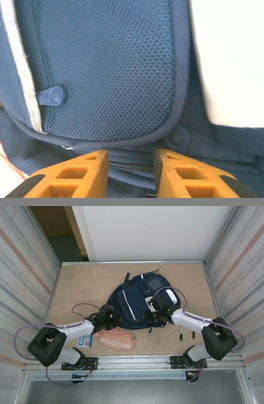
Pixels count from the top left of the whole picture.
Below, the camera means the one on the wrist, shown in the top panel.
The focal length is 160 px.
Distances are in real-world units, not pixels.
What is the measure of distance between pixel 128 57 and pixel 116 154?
0.194 feet

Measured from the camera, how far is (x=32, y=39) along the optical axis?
0.103 m

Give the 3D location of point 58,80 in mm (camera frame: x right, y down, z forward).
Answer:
(-45, -11, 100)

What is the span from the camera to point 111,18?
0.263 ft

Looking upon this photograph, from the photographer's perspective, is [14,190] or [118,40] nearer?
[14,190]

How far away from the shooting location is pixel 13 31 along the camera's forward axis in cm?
10.3

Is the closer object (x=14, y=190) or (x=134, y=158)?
(x=14, y=190)

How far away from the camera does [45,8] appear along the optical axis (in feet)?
0.315

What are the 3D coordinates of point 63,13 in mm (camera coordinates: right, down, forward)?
(-39, -49, 93)

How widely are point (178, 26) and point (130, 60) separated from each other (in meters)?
0.027

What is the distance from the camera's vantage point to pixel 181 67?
7.5 centimetres

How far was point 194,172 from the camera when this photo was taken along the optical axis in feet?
0.236

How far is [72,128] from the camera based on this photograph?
101mm

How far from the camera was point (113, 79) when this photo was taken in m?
0.084

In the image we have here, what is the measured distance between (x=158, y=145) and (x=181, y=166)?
0.023 meters

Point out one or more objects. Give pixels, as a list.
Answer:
- mesh pocket (107, 62)

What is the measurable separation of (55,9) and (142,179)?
0.117 meters

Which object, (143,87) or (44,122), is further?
(44,122)
